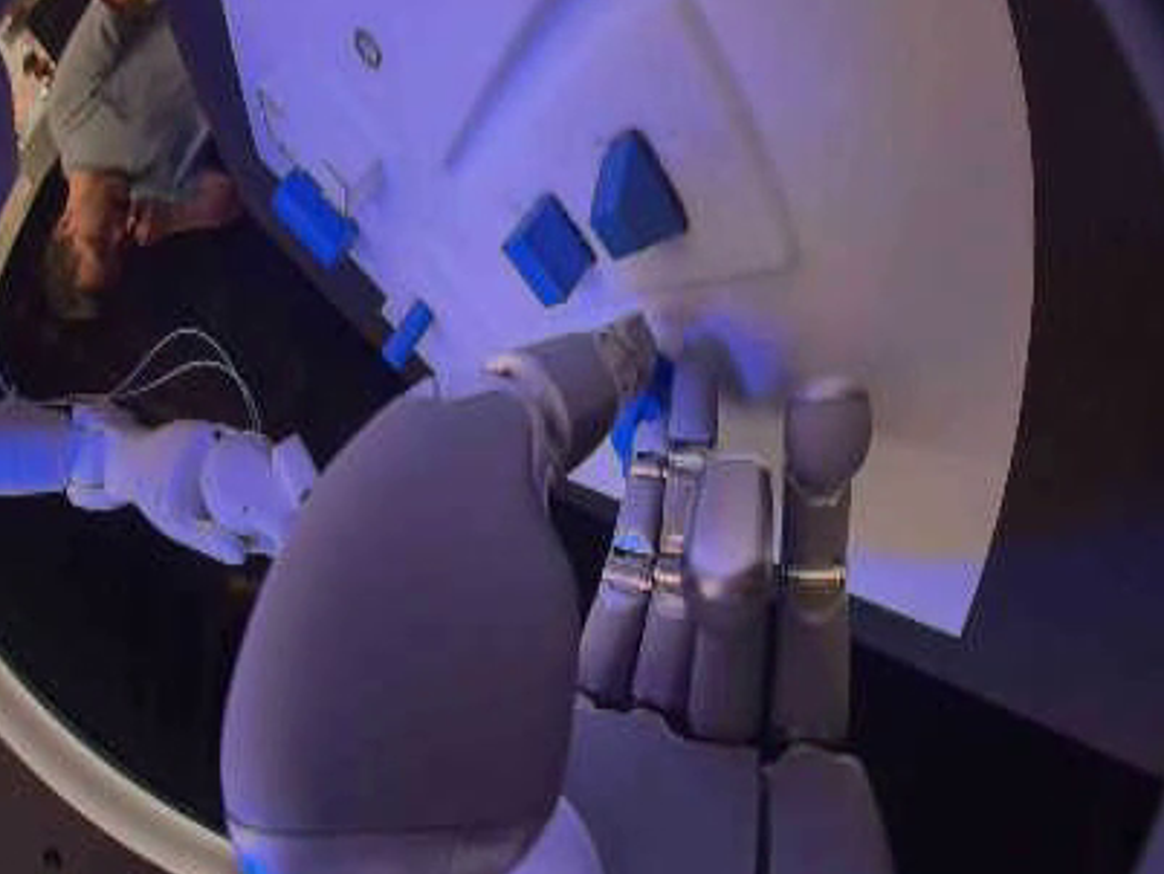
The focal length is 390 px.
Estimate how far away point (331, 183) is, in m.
0.16
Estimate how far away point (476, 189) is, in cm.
12.9
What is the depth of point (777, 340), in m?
0.10
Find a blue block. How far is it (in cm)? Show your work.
Location: (632, 201)
Edges: (605, 151), (652, 245)
Size in the image = √((652 - 605)² + (245 - 151)²) = 105 px
True size ≈ 2.0 cm
Distance from the camera = focal length × true size / size in the image = 390 × 2.0 / 105 = 7.4 cm
